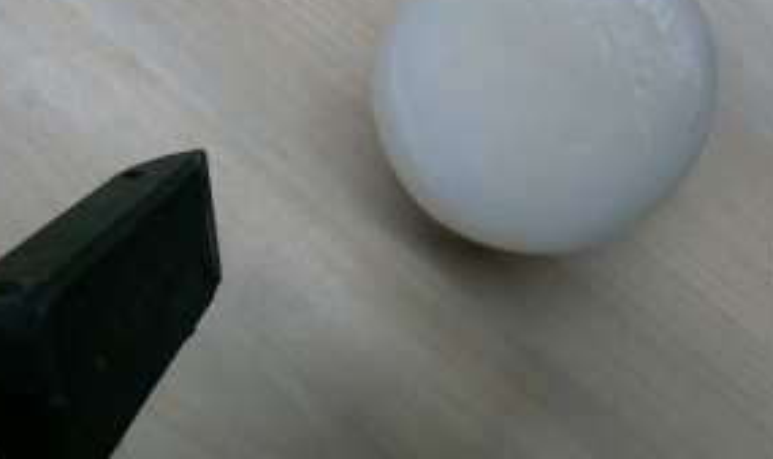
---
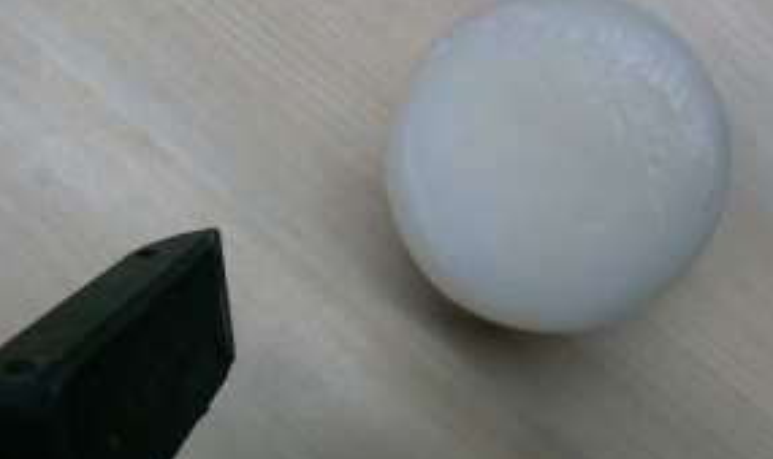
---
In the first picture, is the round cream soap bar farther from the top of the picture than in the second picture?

No.

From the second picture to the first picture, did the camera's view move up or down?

Down.

